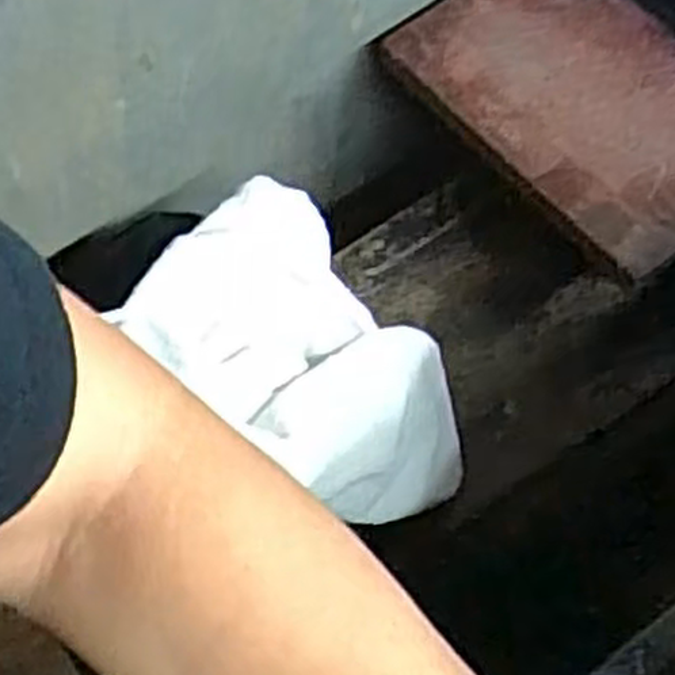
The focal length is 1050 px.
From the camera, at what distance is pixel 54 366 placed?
0.234 meters

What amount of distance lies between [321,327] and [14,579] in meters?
0.423

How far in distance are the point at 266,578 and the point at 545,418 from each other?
0.580m

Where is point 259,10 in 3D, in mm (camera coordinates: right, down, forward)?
(-56, -225, 767)

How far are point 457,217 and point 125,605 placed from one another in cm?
63.8

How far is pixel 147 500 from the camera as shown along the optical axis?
0.858 ft

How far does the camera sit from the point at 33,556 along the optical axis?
0.871 feet

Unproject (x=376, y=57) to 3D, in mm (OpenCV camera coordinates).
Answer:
(28, -219, 880)

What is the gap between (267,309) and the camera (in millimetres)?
669

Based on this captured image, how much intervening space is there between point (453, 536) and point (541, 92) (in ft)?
1.110

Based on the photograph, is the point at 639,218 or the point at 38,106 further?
the point at 639,218

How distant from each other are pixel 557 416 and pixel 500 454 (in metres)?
0.053

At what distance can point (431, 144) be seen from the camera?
0.996 metres

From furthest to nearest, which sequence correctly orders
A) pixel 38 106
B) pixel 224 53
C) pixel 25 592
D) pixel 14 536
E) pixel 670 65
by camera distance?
pixel 670 65 → pixel 224 53 → pixel 38 106 → pixel 25 592 → pixel 14 536

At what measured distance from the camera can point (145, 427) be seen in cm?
26.3

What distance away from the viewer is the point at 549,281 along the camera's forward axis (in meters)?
0.854

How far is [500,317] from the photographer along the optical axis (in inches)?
33.49

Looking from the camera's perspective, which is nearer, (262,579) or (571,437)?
(262,579)

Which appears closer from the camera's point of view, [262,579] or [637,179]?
[262,579]

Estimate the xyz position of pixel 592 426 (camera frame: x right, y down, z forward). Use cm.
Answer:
(19.2, 6.9, 81.5)

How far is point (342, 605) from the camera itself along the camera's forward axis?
26.9 cm

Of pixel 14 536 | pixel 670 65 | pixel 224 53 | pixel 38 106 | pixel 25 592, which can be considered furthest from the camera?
pixel 670 65

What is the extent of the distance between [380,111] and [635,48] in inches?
8.16
